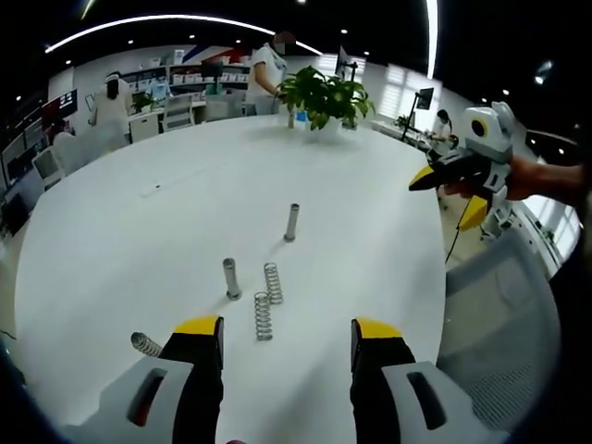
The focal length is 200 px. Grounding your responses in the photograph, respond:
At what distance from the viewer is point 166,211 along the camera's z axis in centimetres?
29.8

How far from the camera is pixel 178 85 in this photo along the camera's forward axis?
11.191 ft

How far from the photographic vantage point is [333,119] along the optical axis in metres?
0.68

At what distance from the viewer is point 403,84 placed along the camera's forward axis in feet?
11.44

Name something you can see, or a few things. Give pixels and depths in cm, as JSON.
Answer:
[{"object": "springs", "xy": [265, 315], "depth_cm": 19.1}, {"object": "pins", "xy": [232, 277], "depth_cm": 17.8}]

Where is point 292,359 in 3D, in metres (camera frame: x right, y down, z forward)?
(0.001, 0.122, 0.159)

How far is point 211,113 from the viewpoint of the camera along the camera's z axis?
7.674ft

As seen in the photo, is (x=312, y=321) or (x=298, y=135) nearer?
(x=312, y=321)

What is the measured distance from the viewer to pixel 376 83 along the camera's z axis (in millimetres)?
3898

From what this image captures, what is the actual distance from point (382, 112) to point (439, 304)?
570.1cm

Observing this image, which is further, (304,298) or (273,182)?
(273,182)

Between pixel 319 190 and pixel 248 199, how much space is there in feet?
0.52

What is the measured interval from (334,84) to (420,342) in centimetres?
79.3

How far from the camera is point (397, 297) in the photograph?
22.7 centimetres

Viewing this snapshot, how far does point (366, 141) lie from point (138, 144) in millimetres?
1230

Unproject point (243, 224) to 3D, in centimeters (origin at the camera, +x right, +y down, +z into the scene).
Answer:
(-7.5, -1.1, 29.9)

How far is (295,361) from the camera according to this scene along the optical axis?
6.22 inches
